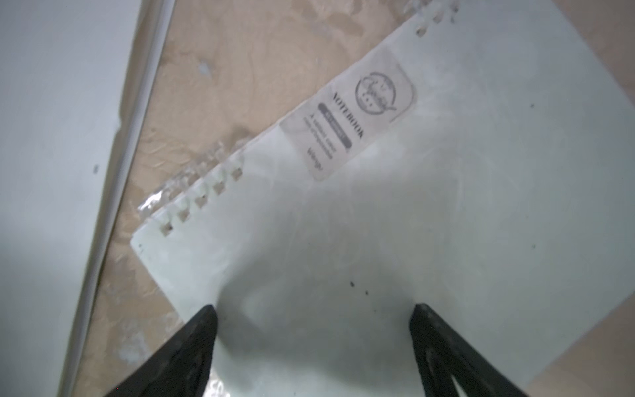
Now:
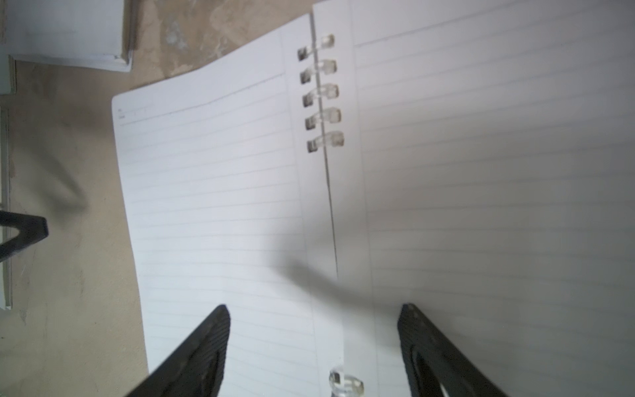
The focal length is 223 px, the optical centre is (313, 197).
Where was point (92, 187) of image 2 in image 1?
out of view
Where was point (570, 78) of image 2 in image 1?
out of view
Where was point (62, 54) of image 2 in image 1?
out of view
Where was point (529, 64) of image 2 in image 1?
out of view
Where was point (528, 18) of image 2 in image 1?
out of view
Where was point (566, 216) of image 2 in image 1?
out of view
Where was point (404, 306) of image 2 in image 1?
on the gripper
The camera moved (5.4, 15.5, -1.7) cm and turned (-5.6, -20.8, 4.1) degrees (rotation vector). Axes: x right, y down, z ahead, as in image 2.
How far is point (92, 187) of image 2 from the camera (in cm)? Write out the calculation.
Same point in image 1: out of view, so can't triangulate
Estimated depth ≈ 18.5 cm
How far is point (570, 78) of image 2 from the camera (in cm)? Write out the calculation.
Same point in image 1: out of view, so can't triangulate
Estimated depth ≈ 7.6 cm
